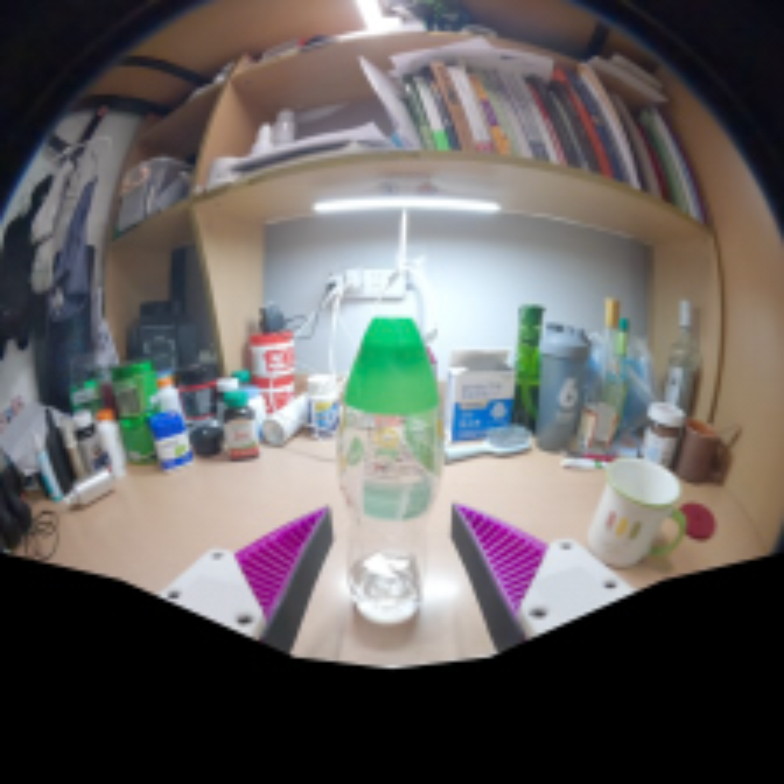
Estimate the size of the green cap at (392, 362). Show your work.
Real size ≈ 4.9 cm
Opposite edges: (392, 320), (392, 414)
Size in the image = 414 - 320 = 94 px
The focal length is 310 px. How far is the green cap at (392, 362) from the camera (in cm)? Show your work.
Depth = focal length · real size / size in the image = 310 · 4.9 / 94 = 16.2 cm
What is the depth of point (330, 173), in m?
0.36
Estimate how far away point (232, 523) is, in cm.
30.2
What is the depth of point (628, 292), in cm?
62.9
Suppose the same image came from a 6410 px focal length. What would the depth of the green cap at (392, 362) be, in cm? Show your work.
Depth = focal length · real size / size in the image = 6410 · 4.9 / 94 = 334.1 cm
